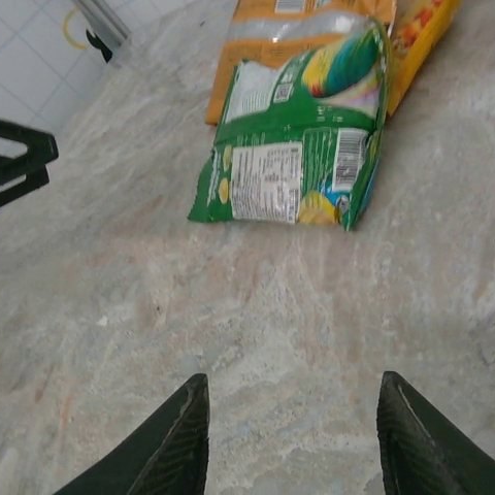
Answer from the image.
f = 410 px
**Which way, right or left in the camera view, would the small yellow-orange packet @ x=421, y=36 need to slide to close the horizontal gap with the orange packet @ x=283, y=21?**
Left.

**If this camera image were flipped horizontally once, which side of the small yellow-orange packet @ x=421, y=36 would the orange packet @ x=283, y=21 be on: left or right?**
Right.

